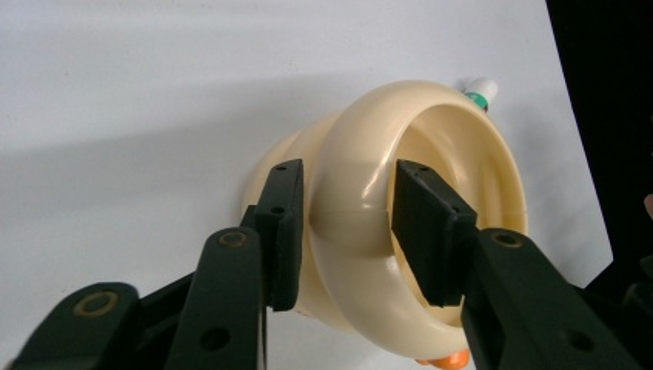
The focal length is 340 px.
Input: What distance is the spot at pixel (74, 228) from the camera at?
Output: Approx. 5.4 inches.
Input: What's the depth of the cream ribbed plastic pot at pixel (351, 219) in this frame?
Output: Approx. 3.4 inches.
Input: Depth estimate for the spot at pixel (399, 322), please.
Output: Approx. 3.6 inches.
Input: The spot at pixel (207, 141) or the spot at pixel (11, 164), farther from camera?
Output: The spot at pixel (207, 141).
Input: distance from the spot at pixel (60, 119) to the cream ribbed plastic pot at pixel (351, 219)?
Output: Approx. 5.2 inches.
Input: Say the depth of the spot at pixel (60, 119).
Output: Approx. 5.4 inches.
